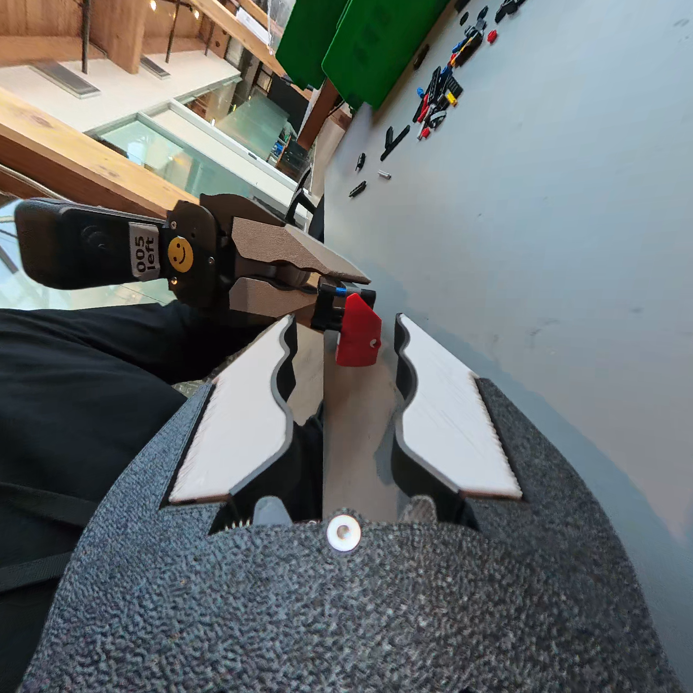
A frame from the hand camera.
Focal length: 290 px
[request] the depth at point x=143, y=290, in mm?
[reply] Somewhere near 3208 millimeters.
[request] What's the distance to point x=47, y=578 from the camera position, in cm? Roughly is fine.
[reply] I'd estimate 20 centimeters.
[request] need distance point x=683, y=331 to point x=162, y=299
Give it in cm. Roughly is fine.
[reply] Roughly 379 centimeters.
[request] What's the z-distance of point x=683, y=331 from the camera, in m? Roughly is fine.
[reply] The camera is 0.08 meters from point x=683, y=331.
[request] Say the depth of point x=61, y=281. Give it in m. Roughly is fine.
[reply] Looks like 0.15 meters.
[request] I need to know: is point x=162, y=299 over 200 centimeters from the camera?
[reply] yes
